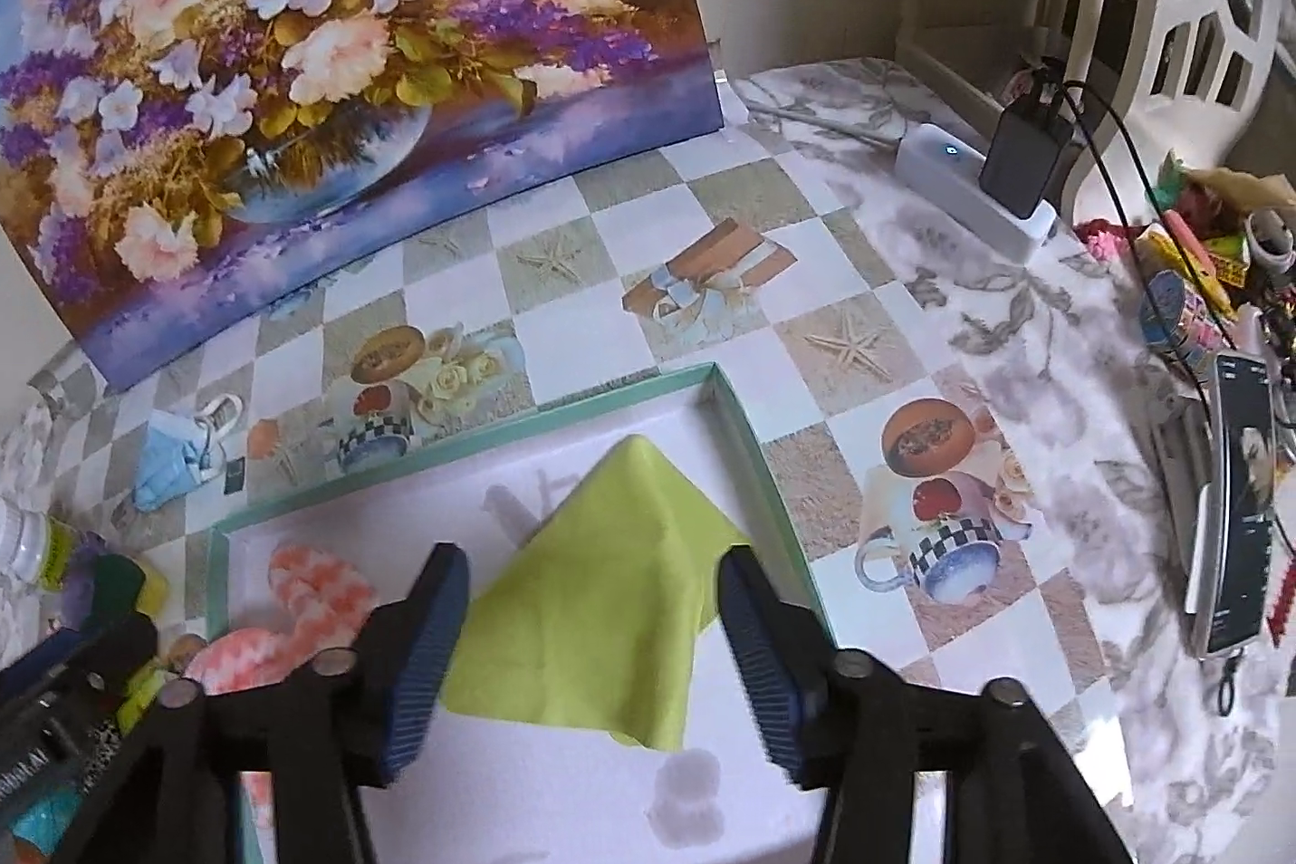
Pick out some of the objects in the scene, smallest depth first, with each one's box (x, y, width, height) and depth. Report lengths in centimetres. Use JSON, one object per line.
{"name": "green cloth", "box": [442, 436, 304, 316], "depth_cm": 21.7}
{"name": "white power strip", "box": [895, 123, 162, 141], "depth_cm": 28.5}
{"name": "blue face mask", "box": [132, 395, 112, 117], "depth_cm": 29.4}

